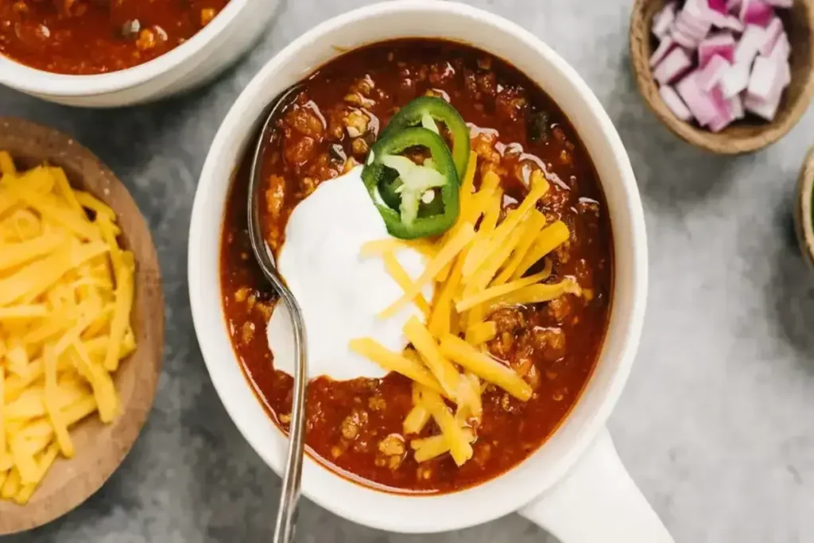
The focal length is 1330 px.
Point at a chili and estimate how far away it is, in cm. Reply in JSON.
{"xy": [520, 332], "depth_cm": 34.3}
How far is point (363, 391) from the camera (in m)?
0.343
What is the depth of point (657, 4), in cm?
37.0
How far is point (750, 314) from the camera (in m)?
0.385
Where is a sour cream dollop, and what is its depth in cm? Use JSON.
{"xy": [339, 281], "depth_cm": 33.4}
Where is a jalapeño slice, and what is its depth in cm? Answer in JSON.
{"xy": [412, 184], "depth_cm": 33.0}
